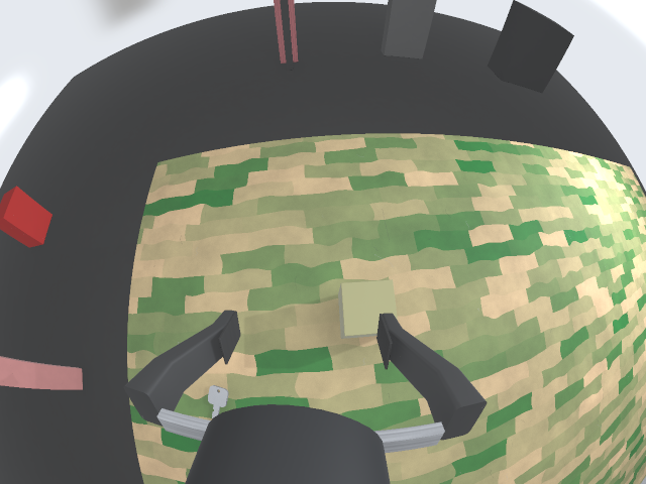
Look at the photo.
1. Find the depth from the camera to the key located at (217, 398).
about 9.6 in
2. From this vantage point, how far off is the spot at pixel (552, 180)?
about 15.2 in
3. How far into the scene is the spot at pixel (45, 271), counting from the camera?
about 40.7 in
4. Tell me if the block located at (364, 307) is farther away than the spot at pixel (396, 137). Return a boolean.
false
